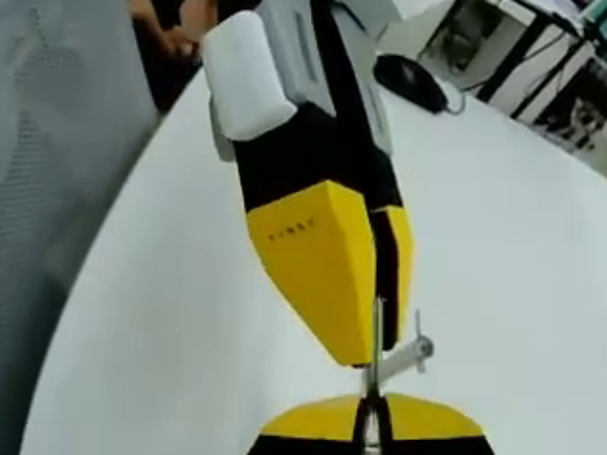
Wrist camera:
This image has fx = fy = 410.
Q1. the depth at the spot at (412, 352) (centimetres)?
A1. Around 21.0 cm.

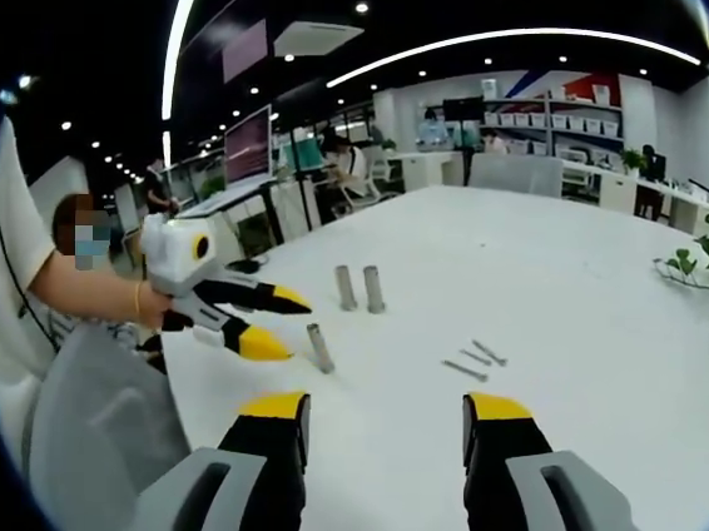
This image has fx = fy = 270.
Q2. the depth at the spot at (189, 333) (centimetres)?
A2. Around 39.5 cm.

